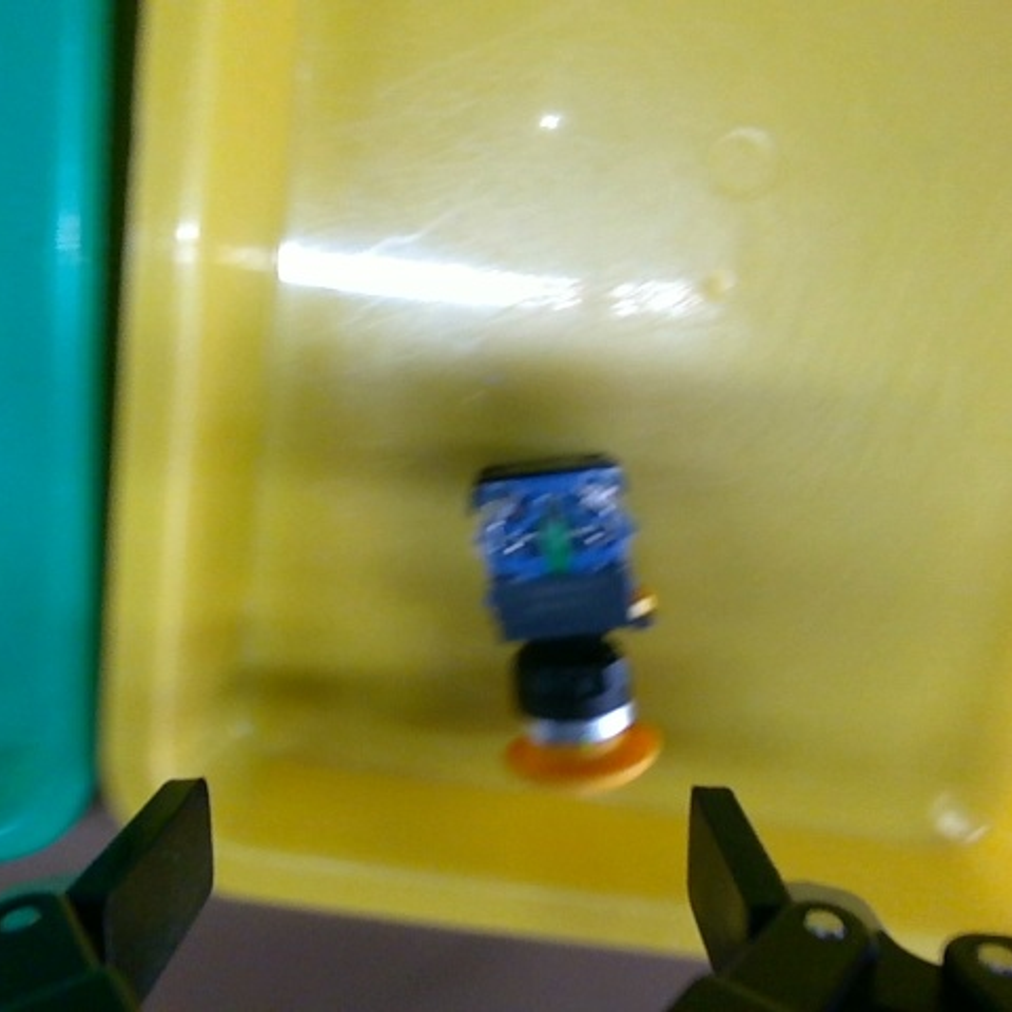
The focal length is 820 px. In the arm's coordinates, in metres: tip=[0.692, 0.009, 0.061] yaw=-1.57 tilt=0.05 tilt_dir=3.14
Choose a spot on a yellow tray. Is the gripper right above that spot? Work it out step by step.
Yellow tray: at (821, 420)
Where the gripper would land: (470, 691)
Offset right in the image ≈ 0.091 m
Offset up in the image ≈ 0.074 m
Image right, in the arm's axes = (cos(yaw), sin(yaw)) = (cos(-1.57), sin(-1.57)) = (0.001, -1.000)
Image up, in the arm's axes = (-sin(yaw), cos(yaw)) = (1.000, 0.001)
Move = offset right × image right + offset up × image up = 0.091 × (0.001, -1.000) + 0.074 × (1.000, 0.001) = (0.074, -0.091) m
New position = tip + move = (0.692, 0.009) + (0.074, -0.091) = (0.766, -0.082) m
Distance to move = √(0.074² + (-0.091)²) = 0.117 m
Lined up (within 0.02 m)? 0.117 ≥ 0.02, so no
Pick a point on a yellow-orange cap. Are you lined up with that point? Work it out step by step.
Yellow-orange cap: at (585, 762)
Where the gripper would land: (470, 691)
Offset right in the image ≈ 0.029 m
Offset up in the image ≈ -0.007 m
Image right, in the arm's axes = (cos(yaw), sin(yaw)) = (cos(-1.57), sin(-1.57)) = (0.001, -1.000)
Image up, in the arm's axes = (-sin(yaw), cos(yaw)) = (1.000, 0.001)
Move = offset right × image right + offset up × image up = 0.029 × (0.001, -1.000) + (-0.007) × (1.000, 0.001) = (-0.007, -0.029) m
New position = tip + move = (0.692, 0.009) + (-0.007, -0.029) = (0.685, -0.020) m
Distance to move = √((-0.007)² + (-0.029)²) = 0.030 m
Lined up (within 0.02 m)? 0.030 ≥ 0.02, so no
